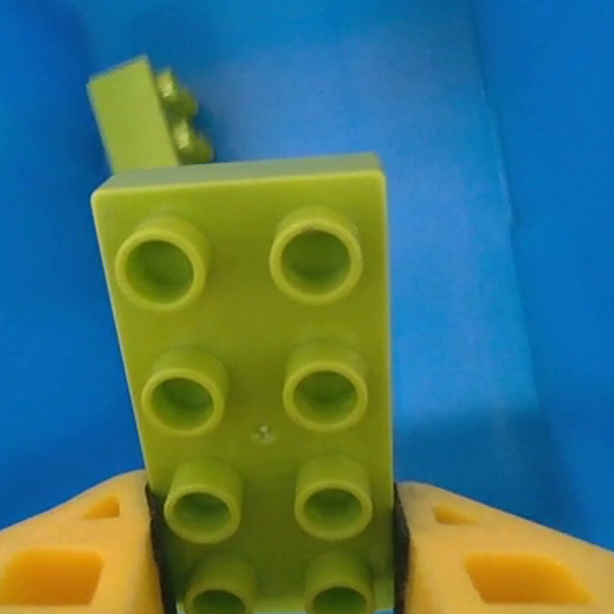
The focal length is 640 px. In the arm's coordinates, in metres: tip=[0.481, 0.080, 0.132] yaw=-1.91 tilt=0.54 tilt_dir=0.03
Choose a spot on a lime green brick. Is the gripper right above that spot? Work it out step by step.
Lime green brick: at (246, 270)
Going straight down, the gripper lands at: (290, 512)
Error right in the image ≈ -0.002 m
Error up in the image ≈ 0.034 m
Image right, in the arm's axes = (cos(yaw), sin(yaw)) = (cos(-1.91), sin(-1.91)) = (-0.333, -0.943)
Image up, in the arm's axes = (-sin(yaw), cos(yaw)) = (0.943, -0.333)
Move = error right * image right + error up * image up = -0.002 * (-0.333, -0.943) + 0.034 * (0.943, -0.333) = (0.033, -0.009) m
Target = tip + move = (0.481, 0.080) + (0.033, -0.009) = (0.514, 0.071) m
Length of the move = sqrt(0.033^2 + (-0.009)^2) = 0.034 m
Lined up (within 0.02 m)? 0.034 >= 0.02, so no
